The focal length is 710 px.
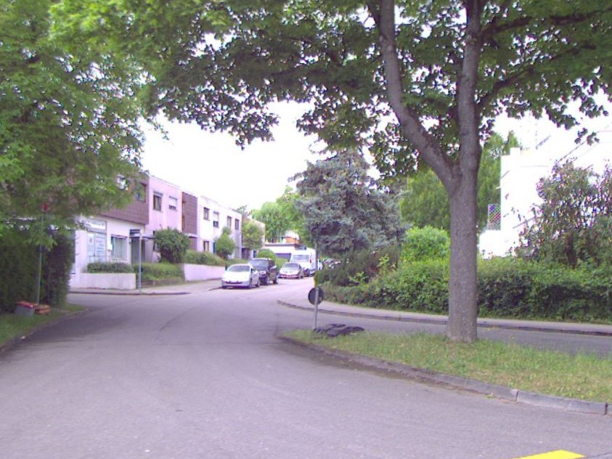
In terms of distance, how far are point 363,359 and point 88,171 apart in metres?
10.4

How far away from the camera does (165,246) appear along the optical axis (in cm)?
4472

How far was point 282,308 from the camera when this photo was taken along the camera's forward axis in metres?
23.2

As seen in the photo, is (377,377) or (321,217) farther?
(321,217)

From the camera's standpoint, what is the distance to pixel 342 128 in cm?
1769

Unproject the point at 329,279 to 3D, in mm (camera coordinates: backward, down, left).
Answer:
(-27597, 1848, -846)

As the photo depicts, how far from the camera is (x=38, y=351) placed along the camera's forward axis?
12399 millimetres

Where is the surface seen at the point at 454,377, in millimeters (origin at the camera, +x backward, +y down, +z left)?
(-9765, 1926, -1989)

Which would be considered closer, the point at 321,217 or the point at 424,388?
the point at 424,388

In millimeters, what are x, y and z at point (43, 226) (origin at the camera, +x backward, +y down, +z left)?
(-20116, -74, 7552)

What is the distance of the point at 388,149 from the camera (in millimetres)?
17322

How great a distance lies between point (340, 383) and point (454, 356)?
6.93ft

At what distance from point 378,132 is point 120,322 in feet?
26.2

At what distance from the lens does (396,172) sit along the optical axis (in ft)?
58.9

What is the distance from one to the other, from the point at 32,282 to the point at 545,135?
3630 centimetres

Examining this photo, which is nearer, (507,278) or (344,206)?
(507,278)

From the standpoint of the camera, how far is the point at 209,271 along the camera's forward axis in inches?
2052

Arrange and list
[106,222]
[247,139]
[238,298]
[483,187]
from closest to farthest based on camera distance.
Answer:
[247,139], [238,298], [106,222], [483,187]

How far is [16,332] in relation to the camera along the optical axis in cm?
1578

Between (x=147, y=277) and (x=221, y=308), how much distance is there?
1749cm

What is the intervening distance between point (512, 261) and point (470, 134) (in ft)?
33.7

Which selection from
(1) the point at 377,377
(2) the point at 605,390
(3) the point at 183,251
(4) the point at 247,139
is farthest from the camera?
(3) the point at 183,251

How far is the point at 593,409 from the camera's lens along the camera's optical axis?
7.93m
